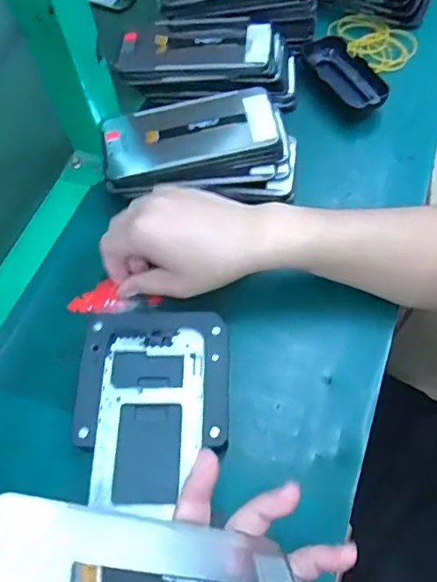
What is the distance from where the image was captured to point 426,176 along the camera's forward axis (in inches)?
19.19

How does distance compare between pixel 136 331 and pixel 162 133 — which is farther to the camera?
pixel 162 133

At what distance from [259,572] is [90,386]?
0.605 ft

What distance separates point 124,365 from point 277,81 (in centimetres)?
32.4

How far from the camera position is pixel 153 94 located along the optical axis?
1.732ft

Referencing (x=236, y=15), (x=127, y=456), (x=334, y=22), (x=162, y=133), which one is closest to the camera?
(x=127, y=456)

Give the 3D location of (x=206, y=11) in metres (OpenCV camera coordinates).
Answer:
(-0.013, -0.292, 0.527)

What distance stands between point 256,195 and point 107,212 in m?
0.138

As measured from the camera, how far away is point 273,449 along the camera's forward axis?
37.0cm

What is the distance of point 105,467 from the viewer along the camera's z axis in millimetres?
349

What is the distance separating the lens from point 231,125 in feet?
1.478

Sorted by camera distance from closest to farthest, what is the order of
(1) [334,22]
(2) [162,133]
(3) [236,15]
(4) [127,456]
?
(4) [127,456], (2) [162,133], (3) [236,15], (1) [334,22]

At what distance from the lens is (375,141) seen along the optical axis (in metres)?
0.518

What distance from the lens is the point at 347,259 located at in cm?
38.3

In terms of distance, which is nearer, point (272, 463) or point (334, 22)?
point (272, 463)

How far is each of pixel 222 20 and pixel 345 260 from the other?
315mm

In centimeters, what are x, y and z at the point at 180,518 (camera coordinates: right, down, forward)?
(-2.0, 11.9, 26.1)

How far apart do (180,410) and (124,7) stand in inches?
21.42

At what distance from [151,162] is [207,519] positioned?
1.007 feet

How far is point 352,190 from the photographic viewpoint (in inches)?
19.19

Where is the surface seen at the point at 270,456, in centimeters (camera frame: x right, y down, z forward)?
(3.8, 12.2, 36.8)

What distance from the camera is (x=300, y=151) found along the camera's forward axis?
503mm

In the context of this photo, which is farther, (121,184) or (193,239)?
(121,184)
